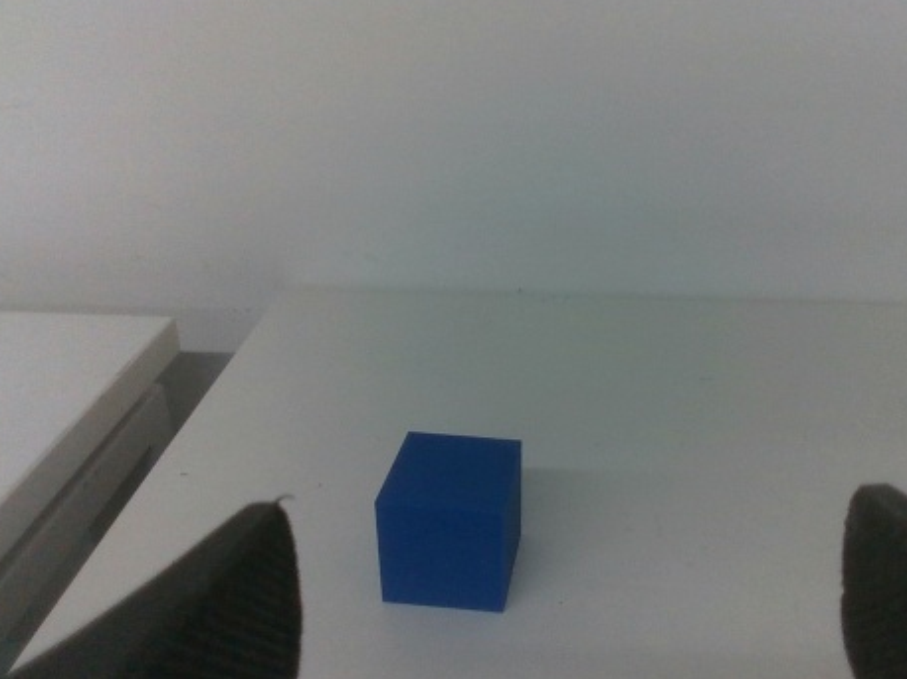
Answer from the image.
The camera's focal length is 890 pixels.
**Question:** fingertips—the blue cube at (450, 519) distance? (Unit: m) Just the number.
**Answer:** 0.231

